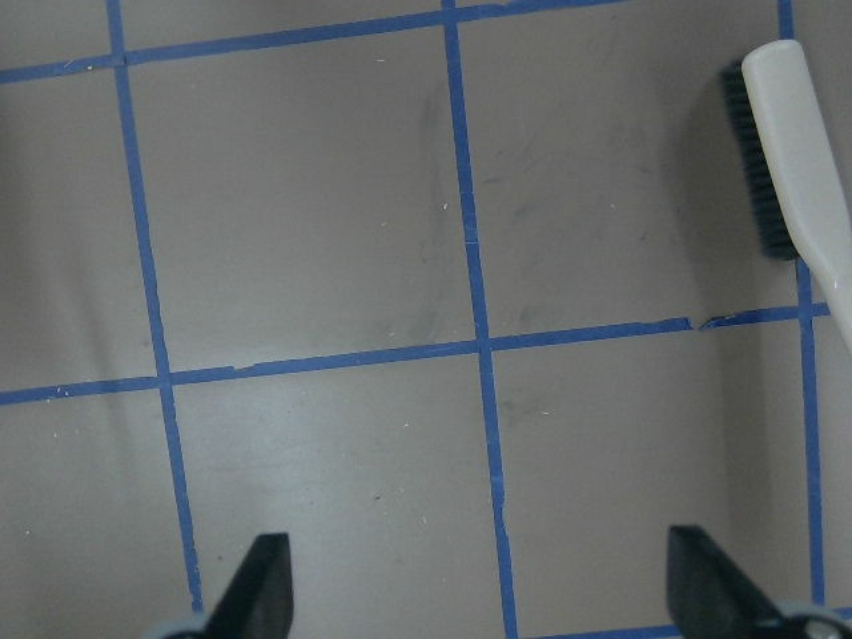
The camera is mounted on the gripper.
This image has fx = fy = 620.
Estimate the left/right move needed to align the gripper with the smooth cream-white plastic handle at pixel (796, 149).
223mm right.
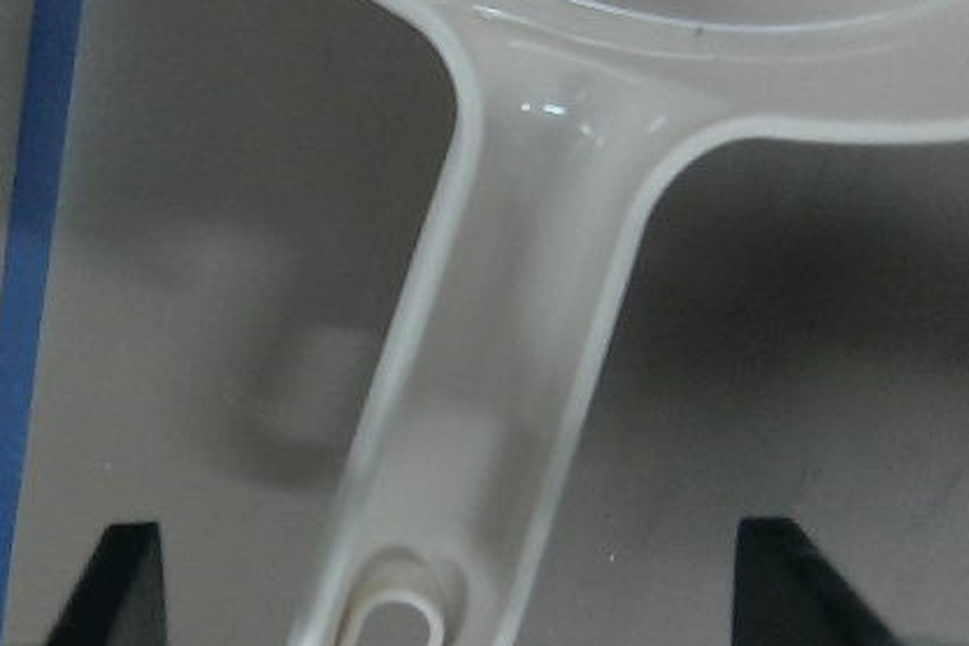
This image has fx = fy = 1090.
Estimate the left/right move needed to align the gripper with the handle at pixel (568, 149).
19mm right.
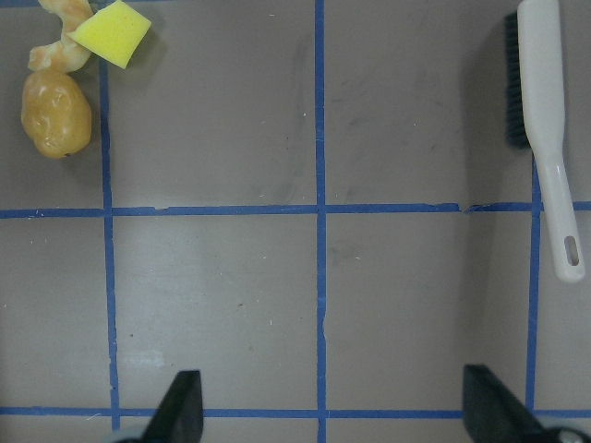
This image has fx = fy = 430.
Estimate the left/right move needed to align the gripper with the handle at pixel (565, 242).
238mm right.
